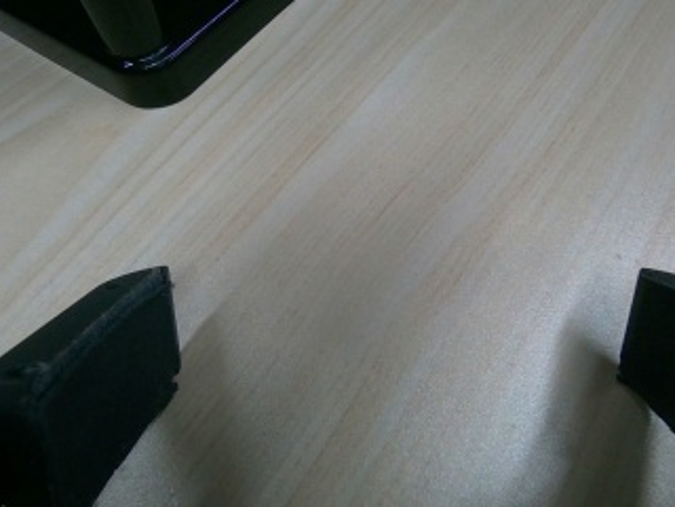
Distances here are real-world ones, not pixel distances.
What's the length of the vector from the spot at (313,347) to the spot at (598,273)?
The distance from the spot at (313,347) to the spot at (598,273) is 7.0 cm.
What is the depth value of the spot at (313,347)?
The depth of the spot at (313,347) is 10.2 cm.
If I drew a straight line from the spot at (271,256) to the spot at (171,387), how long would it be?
In the real scene, the spot at (271,256) and the spot at (171,387) are separated by 3.6 cm, point to point.
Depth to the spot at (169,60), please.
In camera coordinates, the spot at (169,60) has a depth of 12.5 cm.
